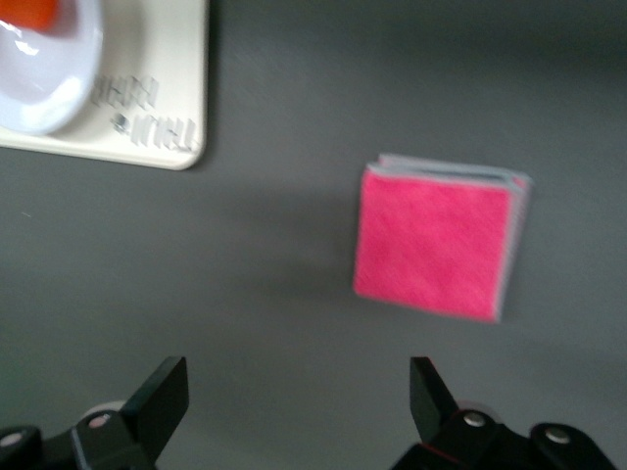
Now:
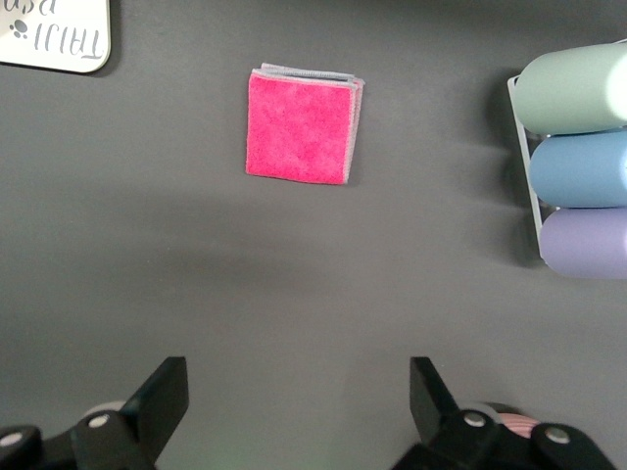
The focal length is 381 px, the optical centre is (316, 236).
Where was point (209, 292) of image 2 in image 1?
[300, 424]
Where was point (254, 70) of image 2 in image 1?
[369, 166]
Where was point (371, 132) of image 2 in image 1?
[539, 249]
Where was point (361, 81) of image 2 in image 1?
[528, 179]
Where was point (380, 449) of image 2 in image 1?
out of view
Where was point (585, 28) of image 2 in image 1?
out of view
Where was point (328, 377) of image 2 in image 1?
out of view
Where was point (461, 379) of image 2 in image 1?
out of view
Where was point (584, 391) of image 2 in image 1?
out of view
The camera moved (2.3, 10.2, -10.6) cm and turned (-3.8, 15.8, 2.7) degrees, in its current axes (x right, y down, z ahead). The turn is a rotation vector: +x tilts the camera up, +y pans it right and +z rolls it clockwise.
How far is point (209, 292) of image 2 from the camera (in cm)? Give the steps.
In image 1: (300, 424)
Lens distortion: small
Without the rotation = (300, 424) rotated by (3.8, -15.8, -2.7) degrees = (202, 404)
Shift in y = 404 − 292 = 112 px
Pixels from centre = 404 − 236 = 168 px
Depth = (focal length × move down − pixels from centre × move ahead) ÷ shift = (381 × 10.2 − 168 × (-10.6)) ÷ 112 = (3886.2 − (-1780.8)) ÷ 112 = 5667 ÷ 112 = 50.6 cm
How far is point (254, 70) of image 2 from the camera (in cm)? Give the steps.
In image 1: (369, 166)
Lens distortion: small
Without the rotation = (369, 166) rotated by (3.8, -15.8, -2.7) degrees = (259, 139)
Shift in y = 139 − 70 = 69 px
Pixels from centre = 139 − 236 = -97 px
Depth = (focal length × move down − pixels from centre × move ahead) ÷ shift = (381 × 10.2 − (-97) × (-10.6)) ÷ 69 = (3886.2 − 1028.2) ÷ 69 = 2858 ÷ 69 = 41.4 cm
